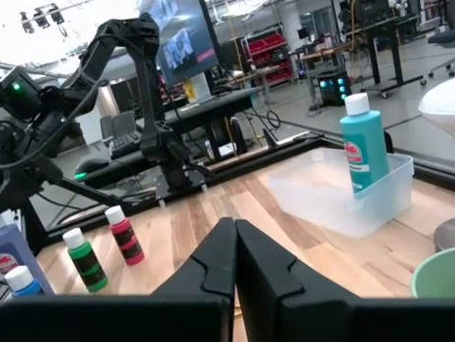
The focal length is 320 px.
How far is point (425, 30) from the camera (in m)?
4.710
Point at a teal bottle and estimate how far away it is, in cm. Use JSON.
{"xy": [362, 126], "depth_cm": 39.2}
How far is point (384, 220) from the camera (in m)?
0.406
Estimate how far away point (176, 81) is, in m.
1.408
